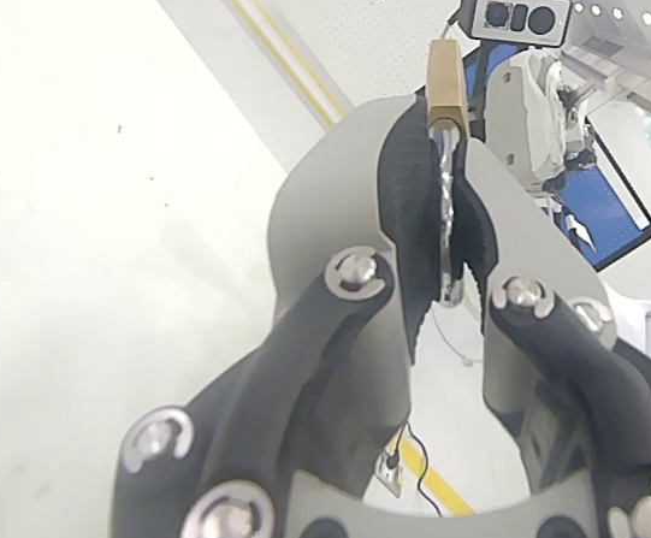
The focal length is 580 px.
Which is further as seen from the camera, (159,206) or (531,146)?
(159,206)

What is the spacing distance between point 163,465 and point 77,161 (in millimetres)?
380

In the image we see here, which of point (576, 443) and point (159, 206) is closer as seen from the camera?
point (576, 443)

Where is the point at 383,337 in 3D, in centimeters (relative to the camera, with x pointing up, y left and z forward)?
(-1.1, -0.9, 9.4)

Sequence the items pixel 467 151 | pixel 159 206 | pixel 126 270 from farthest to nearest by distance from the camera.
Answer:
1. pixel 159 206
2. pixel 126 270
3. pixel 467 151

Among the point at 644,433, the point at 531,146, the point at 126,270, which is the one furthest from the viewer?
the point at 126,270

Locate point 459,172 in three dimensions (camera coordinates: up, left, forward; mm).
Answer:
(19, -27, 115)

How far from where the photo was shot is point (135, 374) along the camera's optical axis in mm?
373

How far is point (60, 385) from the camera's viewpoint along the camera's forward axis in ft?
1.083

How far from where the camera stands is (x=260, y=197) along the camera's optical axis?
2.025 ft

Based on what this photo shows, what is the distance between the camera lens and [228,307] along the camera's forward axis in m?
0.480

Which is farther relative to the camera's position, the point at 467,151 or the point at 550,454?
the point at 467,151

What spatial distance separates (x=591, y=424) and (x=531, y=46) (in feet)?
1.093

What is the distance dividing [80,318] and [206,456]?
0.306m

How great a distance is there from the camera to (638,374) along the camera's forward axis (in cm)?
7.7

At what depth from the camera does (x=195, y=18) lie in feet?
8.167

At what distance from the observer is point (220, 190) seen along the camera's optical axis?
0.556 metres

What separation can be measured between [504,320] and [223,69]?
2553mm

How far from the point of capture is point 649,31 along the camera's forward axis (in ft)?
21.197

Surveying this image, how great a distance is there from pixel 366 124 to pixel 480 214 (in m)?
0.031

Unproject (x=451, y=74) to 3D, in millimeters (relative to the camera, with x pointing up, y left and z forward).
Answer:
(43, -27, 121)

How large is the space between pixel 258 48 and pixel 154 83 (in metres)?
2.556

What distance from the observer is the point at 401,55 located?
2.869 metres
